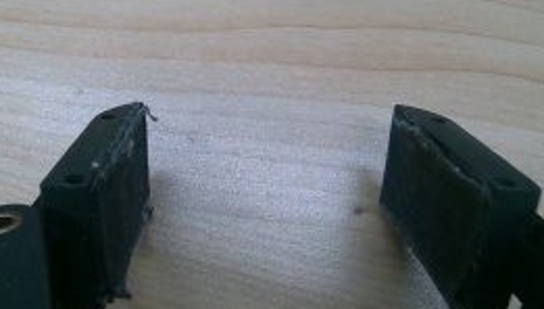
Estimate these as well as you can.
more distant of the spot at pixel (51,136) / the spot at pixel (230,5):
the spot at pixel (230,5)
depth at the spot at pixel (399,94):
0.12 m
the spot at pixel (482,255) vs the spot at pixel (38,59) farther:
the spot at pixel (38,59)
depth to the spot at pixel (415,40):
0.13 m
